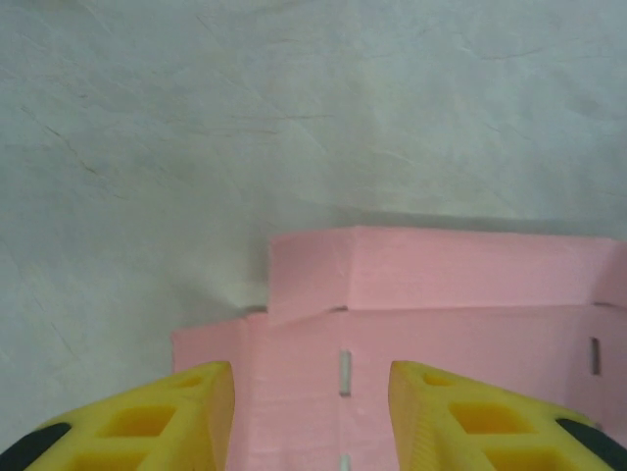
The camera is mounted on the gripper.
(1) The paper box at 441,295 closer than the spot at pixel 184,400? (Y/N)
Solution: N
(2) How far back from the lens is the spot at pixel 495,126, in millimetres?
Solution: about 205 millimetres
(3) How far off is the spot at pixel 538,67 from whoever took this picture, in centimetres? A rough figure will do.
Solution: about 22 centimetres
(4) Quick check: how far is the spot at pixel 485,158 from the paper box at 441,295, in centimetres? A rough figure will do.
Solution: about 8 centimetres
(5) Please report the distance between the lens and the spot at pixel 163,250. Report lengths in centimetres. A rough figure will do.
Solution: about 16 centimetres
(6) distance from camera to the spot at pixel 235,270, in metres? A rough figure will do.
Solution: about 0.16 metres
